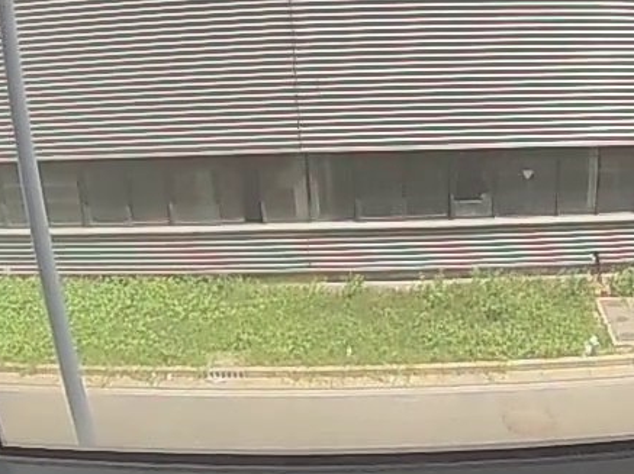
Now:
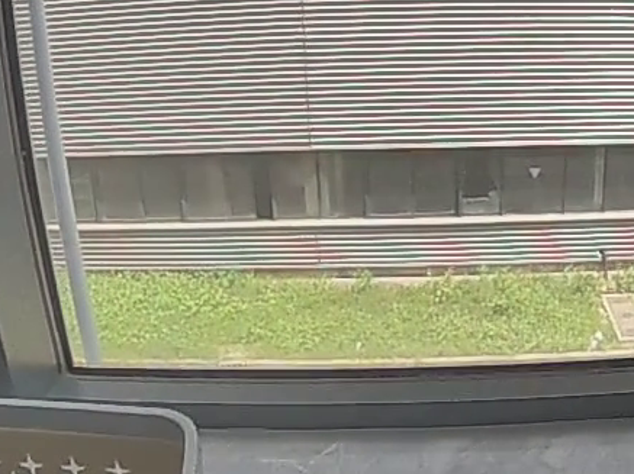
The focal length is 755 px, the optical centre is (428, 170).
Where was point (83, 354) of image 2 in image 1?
[11, 432]
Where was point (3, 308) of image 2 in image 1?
out of view
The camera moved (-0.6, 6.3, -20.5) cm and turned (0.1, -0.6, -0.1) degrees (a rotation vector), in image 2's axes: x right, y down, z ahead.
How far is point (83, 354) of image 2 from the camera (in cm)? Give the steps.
Match in image 1: (11, 432)
Lens distortion: too large to triangulate
Depth by eye ≈ 113.7 cm
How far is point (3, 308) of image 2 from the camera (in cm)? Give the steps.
Match in image 1: out of view, so can't triangulate
Depth by eye ≈ 96.0 cm
